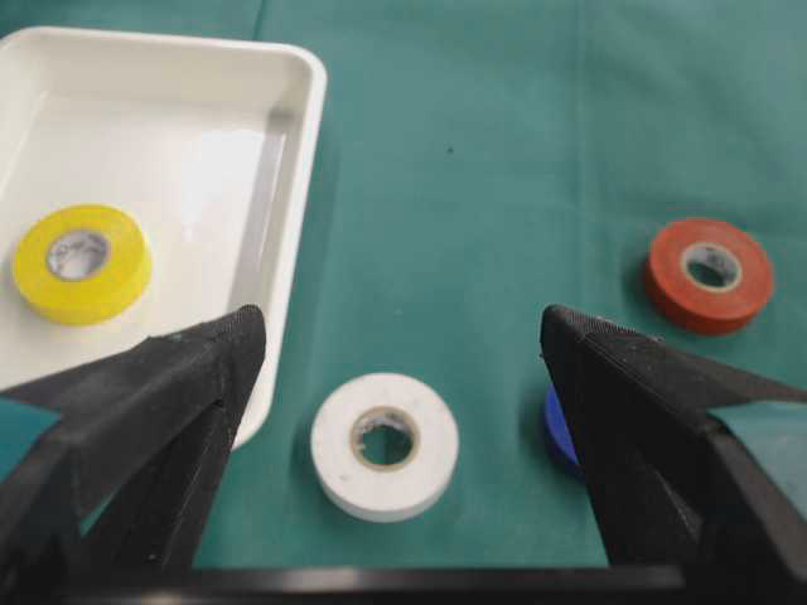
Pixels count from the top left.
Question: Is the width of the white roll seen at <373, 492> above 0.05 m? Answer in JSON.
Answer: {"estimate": true}

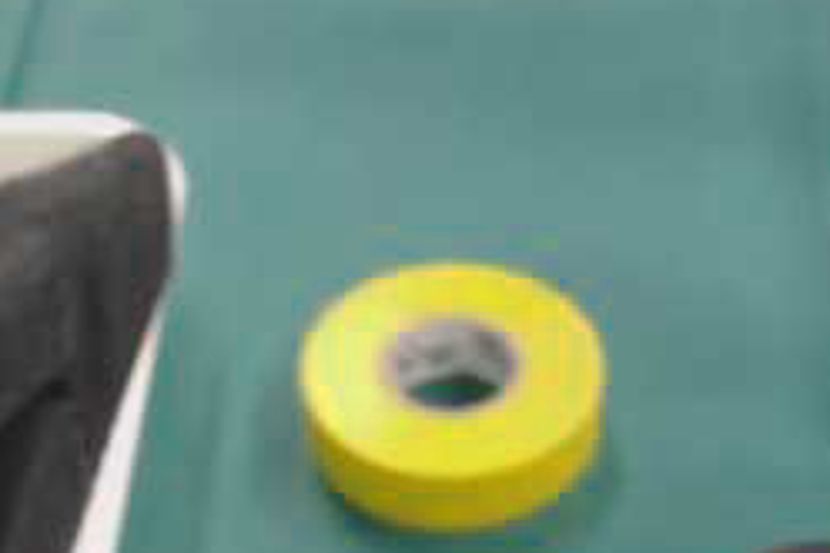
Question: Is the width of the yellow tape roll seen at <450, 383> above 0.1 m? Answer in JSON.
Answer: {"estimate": false}

